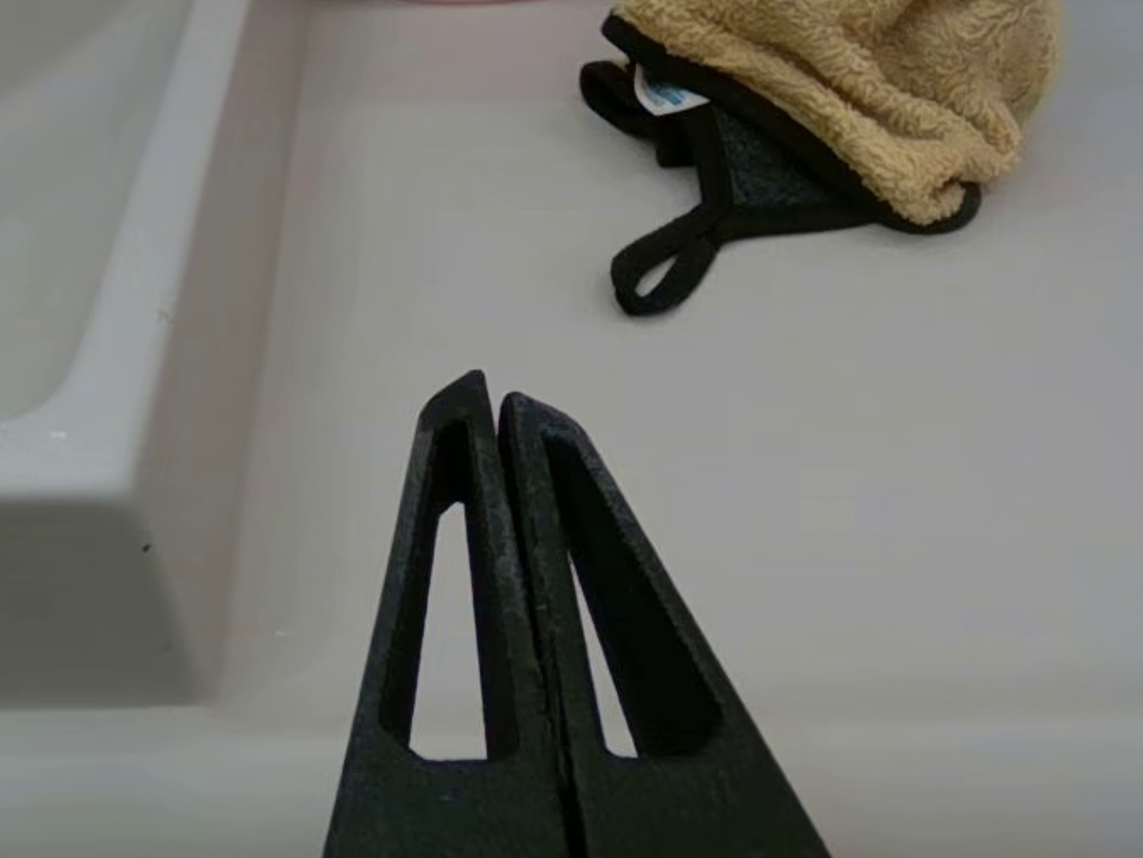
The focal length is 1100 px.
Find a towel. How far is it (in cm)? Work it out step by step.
Position in the image: (847, 5)
Endpoints: (613, 41), (1055, 41)
Apparent size = 1055 − 613 = 442 px
Physical size ≈ 12.2 cm
Depth = focal length × physical size / apparent size = 1100 × 12.2 / 442 = 30.4 cm
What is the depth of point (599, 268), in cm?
30.6
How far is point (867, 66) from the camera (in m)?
0.304
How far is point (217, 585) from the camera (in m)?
0.221
